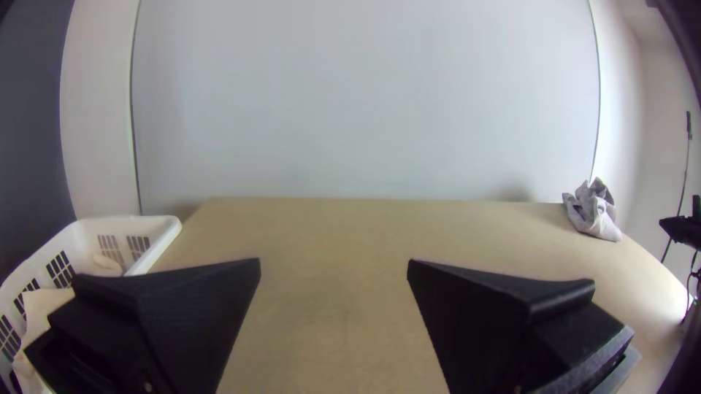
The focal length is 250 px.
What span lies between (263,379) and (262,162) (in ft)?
1.867

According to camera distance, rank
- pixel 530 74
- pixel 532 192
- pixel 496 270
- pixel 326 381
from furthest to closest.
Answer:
pixel 532 192 > pixel 530 74 > pixel 496 270 > pixel 326 381

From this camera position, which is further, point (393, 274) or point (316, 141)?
point (316, 141)

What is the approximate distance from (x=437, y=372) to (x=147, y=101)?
2.923 feet

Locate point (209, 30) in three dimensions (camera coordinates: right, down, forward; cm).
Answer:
(-33.5, -46.8, 50.8)

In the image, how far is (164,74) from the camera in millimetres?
541

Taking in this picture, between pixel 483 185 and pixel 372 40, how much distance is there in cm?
55.3

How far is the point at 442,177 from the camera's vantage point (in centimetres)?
69.4

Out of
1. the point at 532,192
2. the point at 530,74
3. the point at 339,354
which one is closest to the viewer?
the point at 339,354

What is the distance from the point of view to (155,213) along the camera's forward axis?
27.62 inches

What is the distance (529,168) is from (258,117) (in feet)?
2.961

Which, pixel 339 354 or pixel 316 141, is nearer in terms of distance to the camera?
pixel 339 354

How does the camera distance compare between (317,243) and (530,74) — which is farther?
(530,74)

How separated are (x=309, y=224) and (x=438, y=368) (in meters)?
0.318

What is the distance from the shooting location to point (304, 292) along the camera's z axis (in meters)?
0.280

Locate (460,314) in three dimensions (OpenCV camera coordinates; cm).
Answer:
(4.0, 3.5, 6.6)

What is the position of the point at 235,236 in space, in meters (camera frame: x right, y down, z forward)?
(-0.160, 0.057, 0.389)

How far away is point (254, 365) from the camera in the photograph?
18.0 centimetres

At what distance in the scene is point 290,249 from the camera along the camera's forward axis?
0.365 meters

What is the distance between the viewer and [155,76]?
0.541 meters

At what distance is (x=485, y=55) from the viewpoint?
0.554 m

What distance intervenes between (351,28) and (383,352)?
67.1cm

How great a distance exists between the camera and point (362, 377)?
17.5 cm
